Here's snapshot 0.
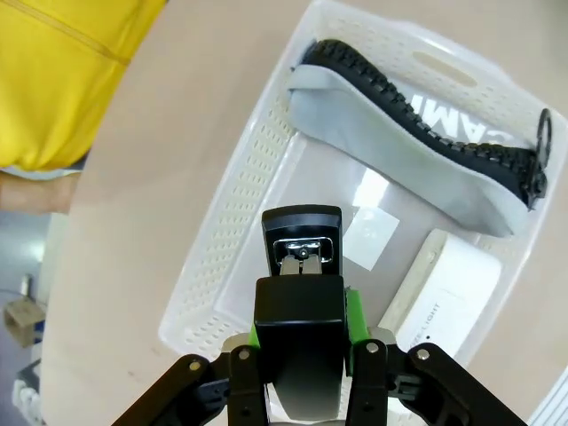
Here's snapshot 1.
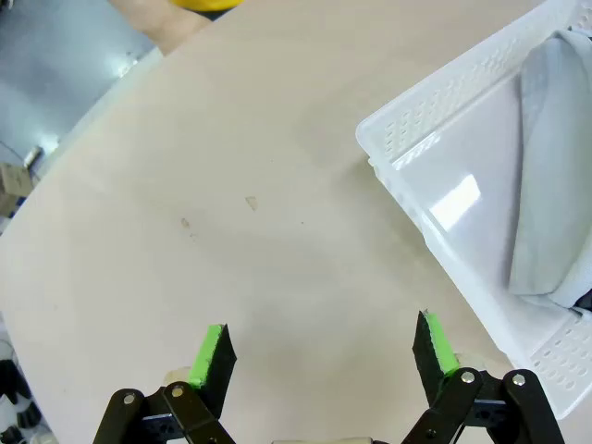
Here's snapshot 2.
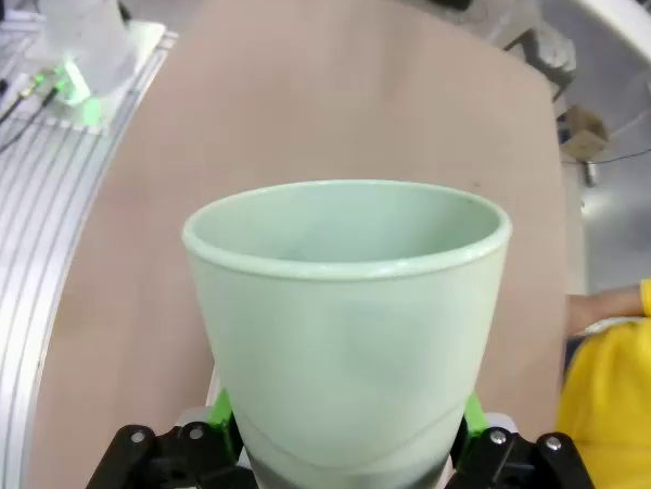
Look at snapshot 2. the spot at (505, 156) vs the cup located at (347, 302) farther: the spot at (505, 156)
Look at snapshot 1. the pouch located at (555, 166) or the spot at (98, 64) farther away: the spot at (98, 64)
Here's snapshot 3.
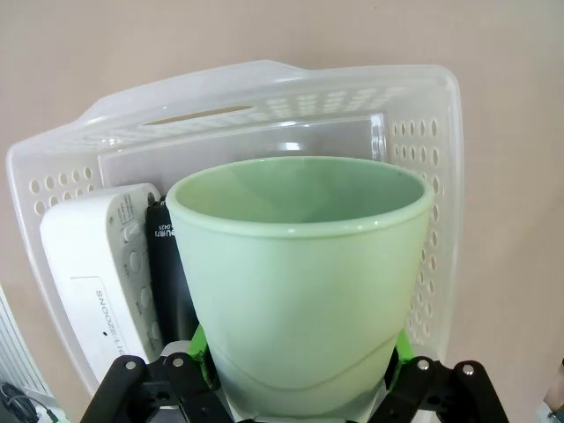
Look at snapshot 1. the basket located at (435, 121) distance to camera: 8.8 inches
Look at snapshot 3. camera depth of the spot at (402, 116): 5.7 inches
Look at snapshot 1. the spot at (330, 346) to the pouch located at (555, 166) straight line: 8.8 inches
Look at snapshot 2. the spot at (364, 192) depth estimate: 5.1 inches
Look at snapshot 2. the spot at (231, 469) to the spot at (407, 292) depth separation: 0.8 inches
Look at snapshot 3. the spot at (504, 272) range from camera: 7.7 inches
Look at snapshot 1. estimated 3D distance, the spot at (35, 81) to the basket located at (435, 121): 68.6 inches
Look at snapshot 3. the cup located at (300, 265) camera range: 2.4 inches
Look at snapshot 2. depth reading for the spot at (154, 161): 15.4 inches
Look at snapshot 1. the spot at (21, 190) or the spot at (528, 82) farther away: the spot at (21, 190)
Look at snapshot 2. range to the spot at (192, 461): 3.4 inches
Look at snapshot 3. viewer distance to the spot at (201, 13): 6.6 inches
